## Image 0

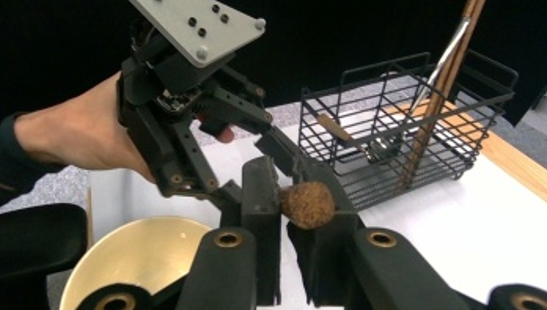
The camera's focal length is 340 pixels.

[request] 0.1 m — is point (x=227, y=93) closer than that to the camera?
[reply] No
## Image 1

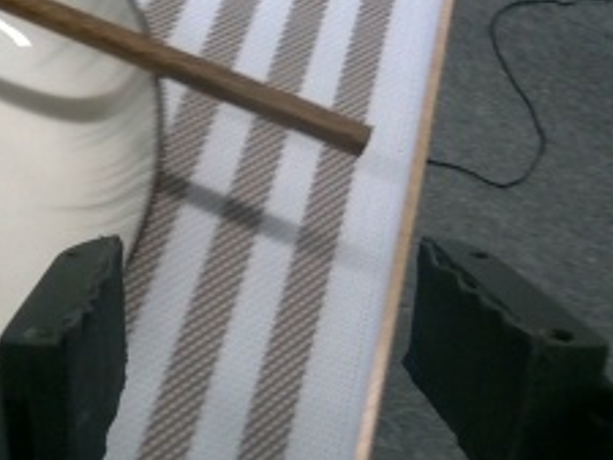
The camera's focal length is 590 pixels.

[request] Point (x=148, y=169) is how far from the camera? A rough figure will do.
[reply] About 0.13 m
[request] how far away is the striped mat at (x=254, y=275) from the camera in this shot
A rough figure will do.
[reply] About 0.16 m
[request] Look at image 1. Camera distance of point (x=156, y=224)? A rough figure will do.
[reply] About 0.16 m
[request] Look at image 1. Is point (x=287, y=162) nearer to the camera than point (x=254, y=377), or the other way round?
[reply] Point (x=254, y=377)
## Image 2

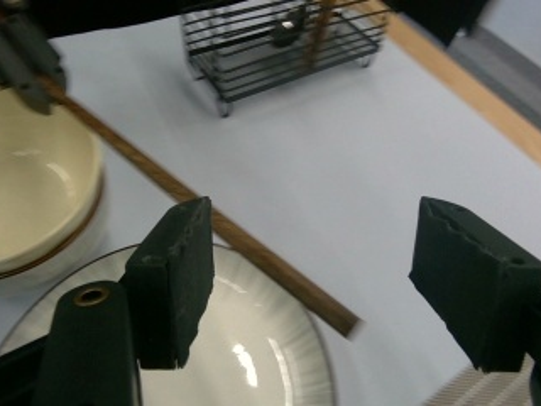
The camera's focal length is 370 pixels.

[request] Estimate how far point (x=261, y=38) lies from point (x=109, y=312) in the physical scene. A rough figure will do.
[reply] About 0.43 m
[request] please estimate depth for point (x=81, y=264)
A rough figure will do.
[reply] About 0.26 m
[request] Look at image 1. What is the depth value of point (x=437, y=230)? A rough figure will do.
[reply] About 0.97 m
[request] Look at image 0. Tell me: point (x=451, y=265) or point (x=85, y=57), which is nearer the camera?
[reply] Point (x=451, y=265)
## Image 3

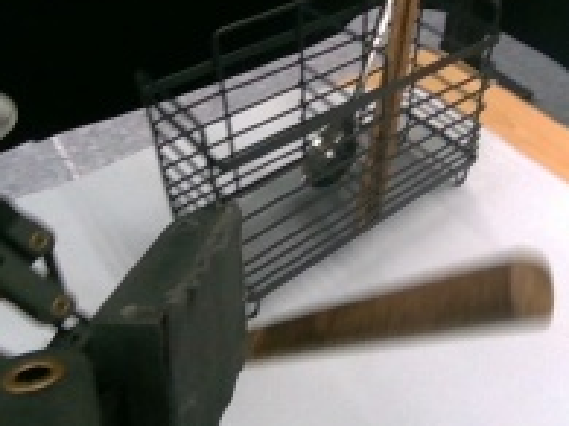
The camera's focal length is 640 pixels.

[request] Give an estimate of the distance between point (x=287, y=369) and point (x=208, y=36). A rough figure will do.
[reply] About 1.12 m
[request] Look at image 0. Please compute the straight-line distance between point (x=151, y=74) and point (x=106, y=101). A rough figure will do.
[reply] About 0.04 m
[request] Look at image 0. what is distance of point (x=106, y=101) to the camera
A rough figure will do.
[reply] About 0.22 m
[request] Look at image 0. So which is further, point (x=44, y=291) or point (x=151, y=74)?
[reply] Point (x=44, y=291)
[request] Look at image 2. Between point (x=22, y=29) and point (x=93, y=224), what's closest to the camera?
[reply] Point (x=22, y=29)
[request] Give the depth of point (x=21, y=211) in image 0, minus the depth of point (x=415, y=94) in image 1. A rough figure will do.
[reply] 0.18 m
